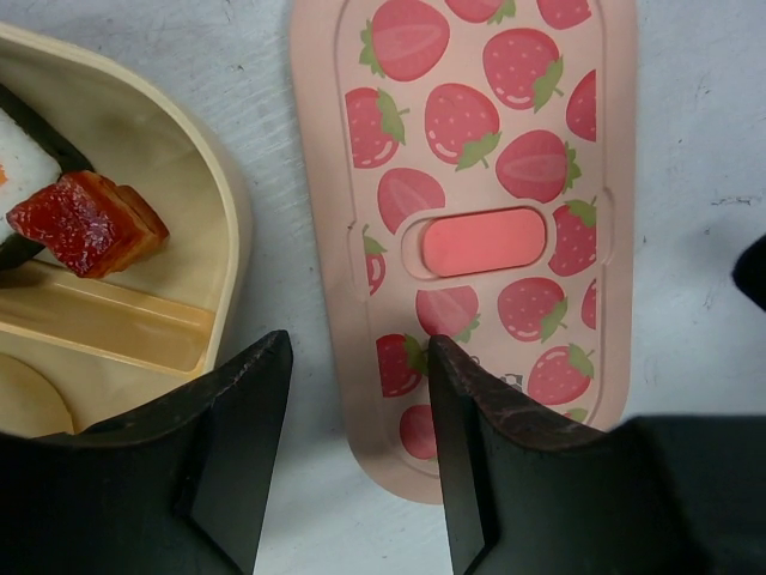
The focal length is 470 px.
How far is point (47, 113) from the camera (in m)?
0.127
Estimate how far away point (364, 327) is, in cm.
14.8
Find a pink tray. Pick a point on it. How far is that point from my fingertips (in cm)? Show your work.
Where the fingertips would meet: at (357, 345), depth: about 14.9 cm
Pink tray: at (443, 108), depth: about 13.4 cm
Ahead = object depth - fingertip depth = 13.4 - 14.9 = -1.5 cm
Right of the fingertips: about 2.5 cm
Down from the fingertips: about -6.9 cm
Distance = sqrt(ahead^2 + right^2 + down^2) = sqrt((-1.5)^2 + 2.5^2 + (-6.9)^2) = 7.5 cm
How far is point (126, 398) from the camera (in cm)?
15.0
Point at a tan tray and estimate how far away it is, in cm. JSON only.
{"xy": [115, 342], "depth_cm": 11.8}
